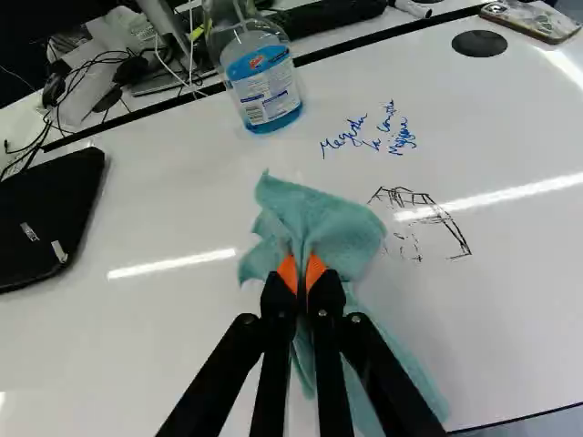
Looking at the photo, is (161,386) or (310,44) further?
(310,44)

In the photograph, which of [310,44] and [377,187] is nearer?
[377,187]

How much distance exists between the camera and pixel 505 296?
0.700ft

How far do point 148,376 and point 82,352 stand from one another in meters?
0.115

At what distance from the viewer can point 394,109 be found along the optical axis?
0.353 metres

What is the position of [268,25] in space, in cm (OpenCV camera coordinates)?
(-4.2, -26.6, 28.3)

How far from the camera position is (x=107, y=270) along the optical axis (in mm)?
327

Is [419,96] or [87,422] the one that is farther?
[419,96]

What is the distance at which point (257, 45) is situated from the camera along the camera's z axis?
283mm

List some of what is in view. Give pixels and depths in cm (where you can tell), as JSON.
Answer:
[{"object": "phone", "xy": [528, 19], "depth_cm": 36.8}, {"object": "white tabletop", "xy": [163, 337], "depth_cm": 26.5}, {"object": "green towel", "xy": [321, 216]}, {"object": "black sketch", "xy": [428, 219], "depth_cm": 26.3}, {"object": "spray bottle", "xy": [263, 86], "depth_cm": 32.1}]

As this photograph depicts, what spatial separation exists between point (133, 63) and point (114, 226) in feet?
1.445

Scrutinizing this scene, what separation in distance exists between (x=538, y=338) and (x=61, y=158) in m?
0.765

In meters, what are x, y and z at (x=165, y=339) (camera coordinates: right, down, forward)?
(-0.165, 0.139, 0.264)

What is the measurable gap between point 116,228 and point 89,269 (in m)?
0.071

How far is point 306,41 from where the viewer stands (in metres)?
0.488

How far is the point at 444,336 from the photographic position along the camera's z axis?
209 mm

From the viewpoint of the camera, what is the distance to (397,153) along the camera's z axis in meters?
0.315

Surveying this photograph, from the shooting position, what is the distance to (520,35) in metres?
0.370
